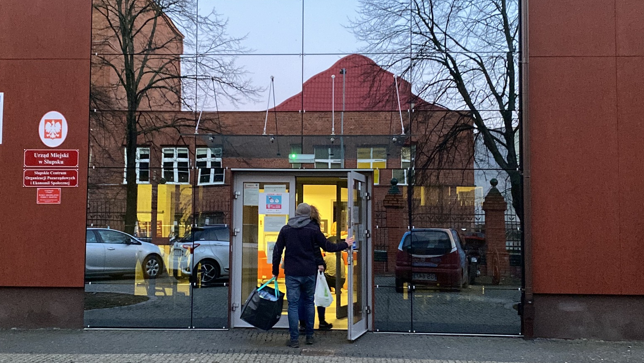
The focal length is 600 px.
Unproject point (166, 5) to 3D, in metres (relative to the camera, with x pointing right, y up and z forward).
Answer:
(-2.35, 2.65, 8.99)

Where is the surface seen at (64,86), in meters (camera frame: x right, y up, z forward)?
(-3.77, 1.39, 8.63)

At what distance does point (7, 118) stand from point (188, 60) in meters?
2.79

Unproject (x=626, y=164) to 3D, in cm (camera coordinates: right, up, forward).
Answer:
(419, 24, 850)

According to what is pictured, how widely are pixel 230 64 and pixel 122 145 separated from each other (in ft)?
6.54

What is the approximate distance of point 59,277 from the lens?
27.7 ft

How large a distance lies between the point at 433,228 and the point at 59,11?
6303 mm

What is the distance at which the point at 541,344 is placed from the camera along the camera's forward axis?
8143mm

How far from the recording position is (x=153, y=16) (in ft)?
29.5

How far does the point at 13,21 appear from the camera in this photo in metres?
8.67

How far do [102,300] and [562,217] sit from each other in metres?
6.62

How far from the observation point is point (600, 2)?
8.70 meters

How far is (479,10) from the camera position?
9.06 meters

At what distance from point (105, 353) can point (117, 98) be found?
3706mm

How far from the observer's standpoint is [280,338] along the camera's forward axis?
812cm

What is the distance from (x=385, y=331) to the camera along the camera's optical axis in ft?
28.2

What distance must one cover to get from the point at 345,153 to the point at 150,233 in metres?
3.07

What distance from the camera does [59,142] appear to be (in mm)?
8585
